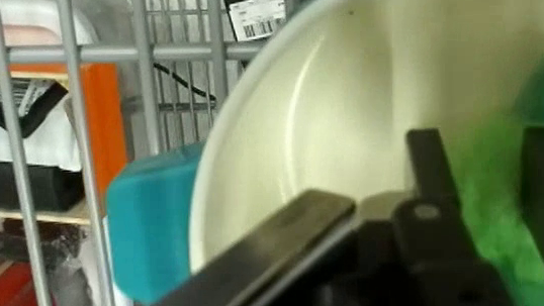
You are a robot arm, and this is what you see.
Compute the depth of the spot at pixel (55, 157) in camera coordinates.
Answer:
About 0.66 m.
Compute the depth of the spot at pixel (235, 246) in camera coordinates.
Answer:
About 0.12 m.
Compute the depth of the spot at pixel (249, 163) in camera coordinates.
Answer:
About 0.17 m.
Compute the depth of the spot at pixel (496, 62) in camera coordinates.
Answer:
About 0.18 m.
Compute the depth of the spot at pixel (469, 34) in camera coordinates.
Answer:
About 0.18 m.
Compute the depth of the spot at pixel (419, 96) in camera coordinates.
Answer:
About 0.19 m.
